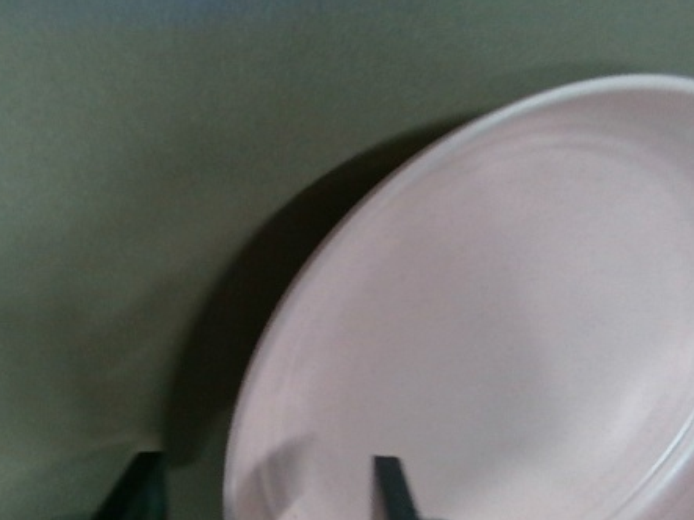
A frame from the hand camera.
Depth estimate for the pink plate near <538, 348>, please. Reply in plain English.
The depth is 19.1 cm.
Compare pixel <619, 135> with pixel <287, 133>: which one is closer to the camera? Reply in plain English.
Pixel <287, 133> is the nearer one.
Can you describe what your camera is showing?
A pale pink plate sits on a greyish-green surface with a dark shadow along its left edge, and the dark tips of a gripper show at the bottom.
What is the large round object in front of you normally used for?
Holding or serving food.
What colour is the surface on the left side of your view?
The surface is a dull greyish green.
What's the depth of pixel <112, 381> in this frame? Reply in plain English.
Around 14.6 cm.
